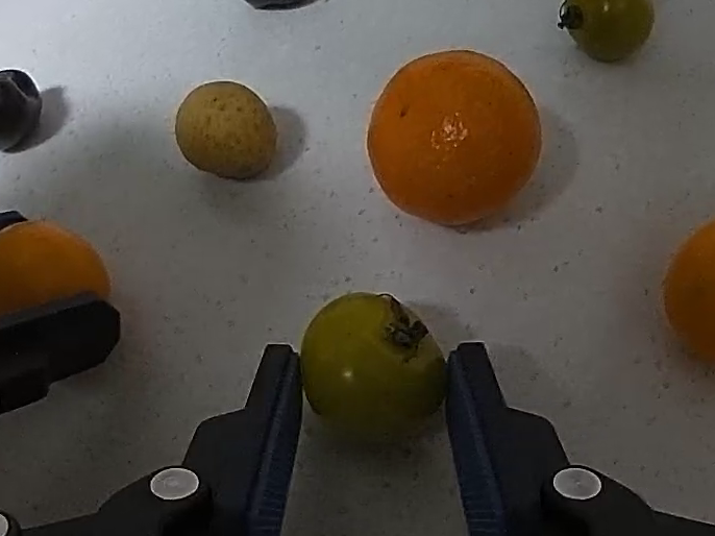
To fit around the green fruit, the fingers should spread 2.7 cm.
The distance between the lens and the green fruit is 11.1 cm.
